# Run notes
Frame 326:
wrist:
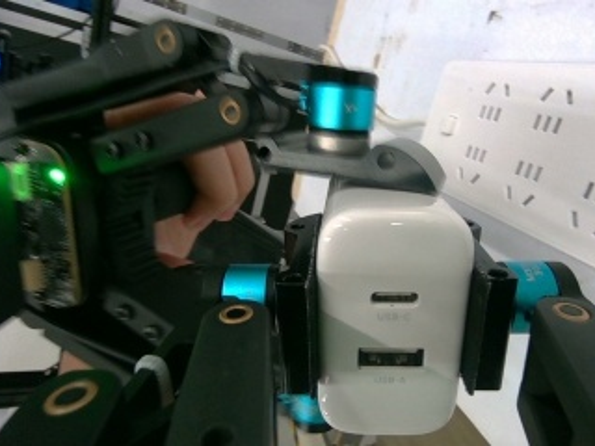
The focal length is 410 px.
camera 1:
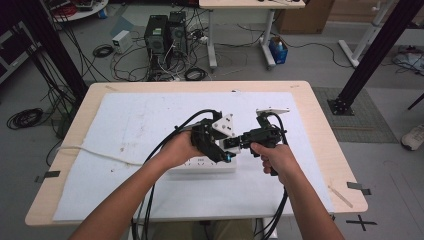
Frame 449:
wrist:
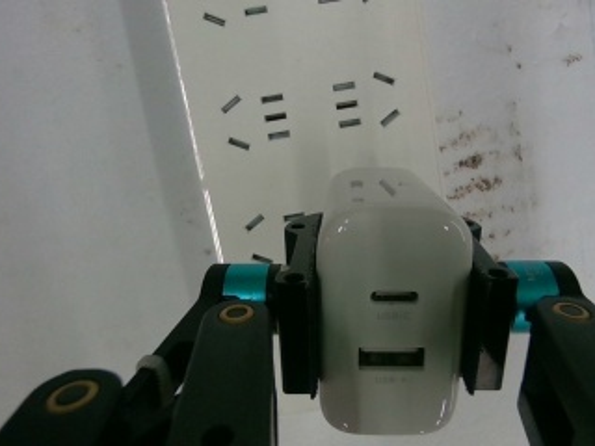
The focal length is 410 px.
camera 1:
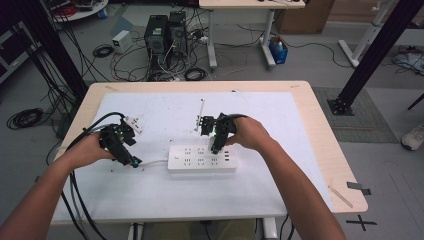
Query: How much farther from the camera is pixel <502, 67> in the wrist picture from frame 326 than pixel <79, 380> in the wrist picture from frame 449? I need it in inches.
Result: 6.6
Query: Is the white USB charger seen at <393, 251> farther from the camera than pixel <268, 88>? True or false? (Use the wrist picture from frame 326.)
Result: false
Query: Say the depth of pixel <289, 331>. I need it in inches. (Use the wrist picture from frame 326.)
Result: 3.1
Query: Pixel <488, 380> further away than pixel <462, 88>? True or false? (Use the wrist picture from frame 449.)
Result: false
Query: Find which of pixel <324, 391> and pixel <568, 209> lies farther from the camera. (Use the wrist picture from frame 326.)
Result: pixel <568, 209>
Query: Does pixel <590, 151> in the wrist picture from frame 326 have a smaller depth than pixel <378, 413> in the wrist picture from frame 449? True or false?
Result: false
